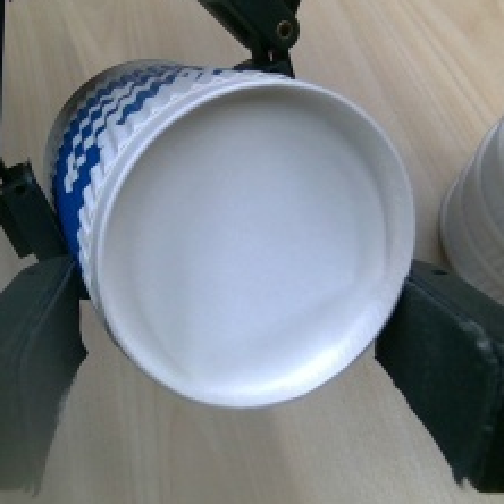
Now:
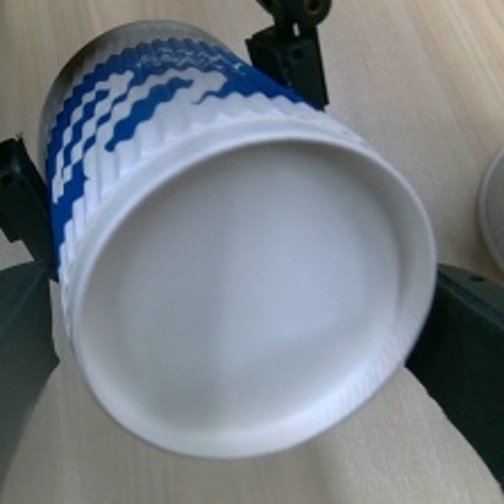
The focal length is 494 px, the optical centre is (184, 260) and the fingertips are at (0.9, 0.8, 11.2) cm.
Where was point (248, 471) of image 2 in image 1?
[241, 486]
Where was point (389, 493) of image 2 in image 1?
[375, 498]
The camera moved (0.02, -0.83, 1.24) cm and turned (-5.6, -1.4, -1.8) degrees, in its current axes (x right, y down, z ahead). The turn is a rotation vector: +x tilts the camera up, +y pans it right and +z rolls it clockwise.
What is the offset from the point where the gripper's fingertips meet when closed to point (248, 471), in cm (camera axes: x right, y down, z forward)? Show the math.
In image 1: (241, 486)
Lens distortion: small
Without the rotation = (241, 486) rotated by (5.6, 1.4, 1.8) degrees = (245, 432)
Parallax in y = 432 - 471 = -39 px
Pixels from centre = 432 - 260 = 172 px
Depth = (focal length · move down - pixels from centre · move ahead) / parallax = (494 · (-0.83) - 172 · 1.24) / (-39) = (-410.02 - 213.28) / (-39) = -623.3 / (-39) = 16.0 cm
Right of the camera = (x - centre x) · depth / focal length = (248 - 184) · 16.0 / 494 = 2.1 cm
Down from the camera = (y - centre y) · depth / focal length = (471 - 260) · 16.0 / 494 = 6.8 cm
Offset = (right, down, depth) - fingertips = (2.1, 6.8, 16.0) - (0.9, 0.8, 11.2) = (1.2, 6.0, 4.8) cm
Is that point where the fingertips would close? no
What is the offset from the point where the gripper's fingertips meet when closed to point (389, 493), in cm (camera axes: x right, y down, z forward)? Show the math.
In image 1: (375, 498)
Lens distortion: small
Without the rotation = (375, 498) rotated by (5.6, 1.4, 1.8) degrees = (374, 449)
Parallax in y = 449 - 493 = -44 px
Pixels from centre = 449 - 260 = 189 px
Depth = (focal length · move down - pixels from centre · move ahead) / parallax = (494 · (-0.83) - 189 · 1.24) / (-44) = (-410.02 - 234.36) / (-44) = -644.38 / (-44) = 14.6 cm
Right of the camera = (x - centre x) · depth / focal length = (389 - 184) · 14.6 / 494 = 6.1 cm
Down from the camera = (y - centre y) · depth / focal length = (493 - 260) · 14.6 / 494 = 6.9 cm
Offset = (right, down, depth) - fingertips = (6.1, 6.9, 14.6) - (0.9, 0.8, 11.2) = (5.2, 6.1, 3.4) cm
Is that point where the fingertips would close? no
